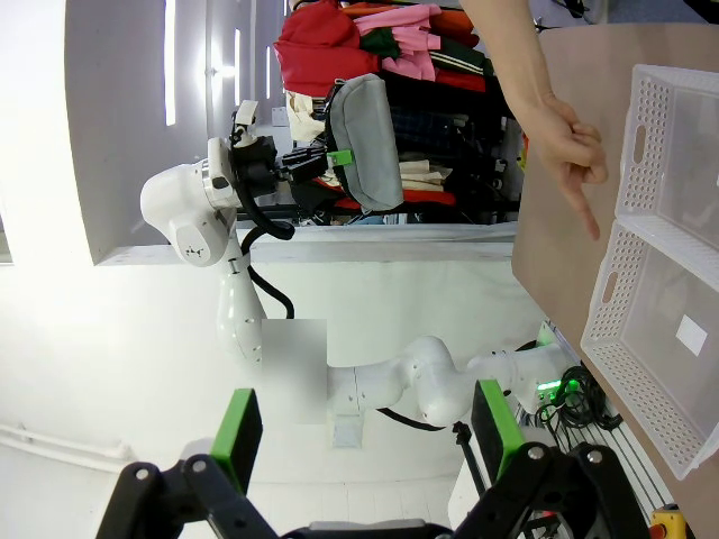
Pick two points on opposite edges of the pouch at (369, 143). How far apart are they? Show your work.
True size ~ 8.7 cm
Endpoints: (338, 150), (394, 139)
Size in pixels = sqrt((394 - 338)**2 + (150 - 139)**2) = 57 px
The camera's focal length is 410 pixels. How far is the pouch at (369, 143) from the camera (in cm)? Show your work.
Depth = focal length * true size / size in pixels = 410 * 8.7 / 57 = 62.6 cm
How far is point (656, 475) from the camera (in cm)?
55.8
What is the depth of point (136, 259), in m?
1.901
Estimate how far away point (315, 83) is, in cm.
160.2
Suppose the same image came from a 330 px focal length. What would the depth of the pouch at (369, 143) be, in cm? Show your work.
Depth = focal length * true size / size in pixels = 330 * 8.7 / 57 = 50.4 cm
